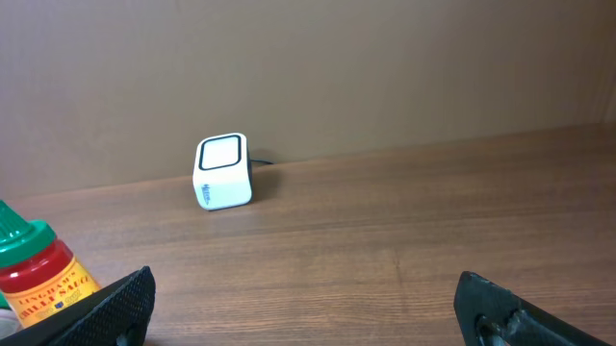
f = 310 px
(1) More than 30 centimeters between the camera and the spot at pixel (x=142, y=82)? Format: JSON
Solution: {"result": true}
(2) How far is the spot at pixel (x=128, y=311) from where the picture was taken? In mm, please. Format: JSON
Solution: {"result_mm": 81}
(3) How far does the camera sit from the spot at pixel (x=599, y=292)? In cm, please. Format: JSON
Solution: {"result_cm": 28}
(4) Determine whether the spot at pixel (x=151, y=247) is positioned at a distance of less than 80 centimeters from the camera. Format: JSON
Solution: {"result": true}
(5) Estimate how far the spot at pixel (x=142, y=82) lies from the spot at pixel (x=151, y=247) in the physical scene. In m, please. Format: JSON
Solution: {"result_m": 0.32}
